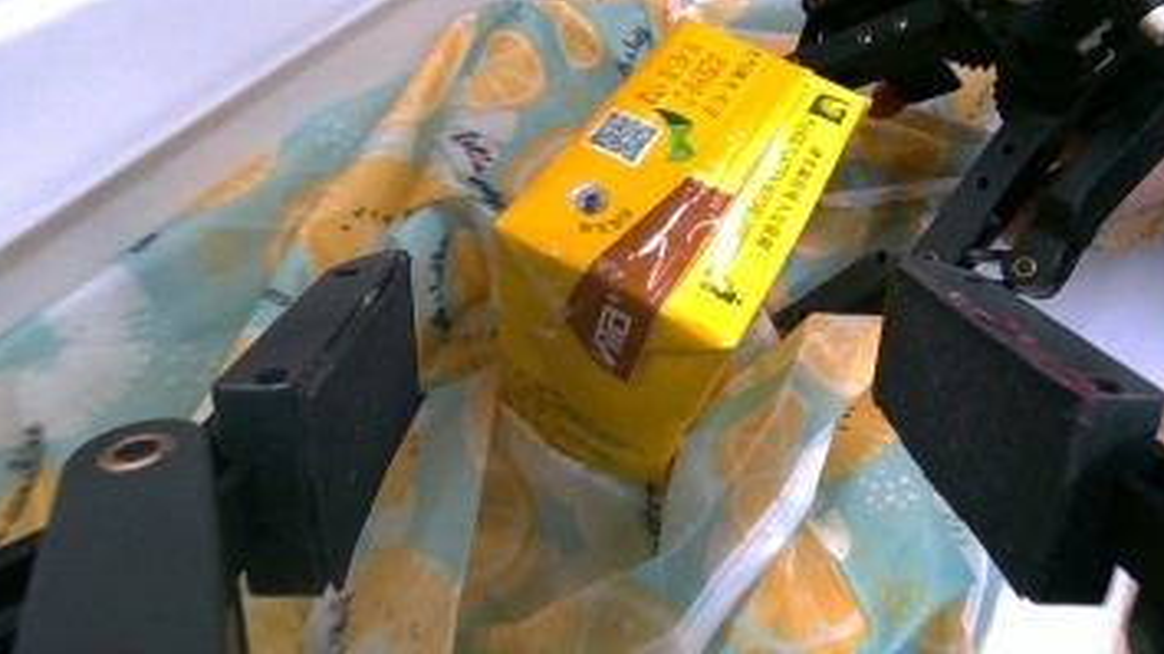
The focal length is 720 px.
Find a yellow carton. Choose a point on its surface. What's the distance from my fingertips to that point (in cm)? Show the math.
Where the fingertips would meet: pixel (640, 307), depth ≈ 11.4 cm
Yellow carton: pixel (649, 231), depth ≈ 10.9 cm
Forward = object depth - fingertip depth = 10.9 - 11.4 = -0.5 cm
Right of the fingertips ≈ 0.1 cm
Down from the fingertips ≈ -1.2 cm
Distance = √(forward² + right² + down²) = √((-0.5)² + 0.1² + (-1.2)²) = 1.3 cm
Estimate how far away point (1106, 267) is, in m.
0.24
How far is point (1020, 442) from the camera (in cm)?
7.2
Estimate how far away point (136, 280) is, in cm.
15.2
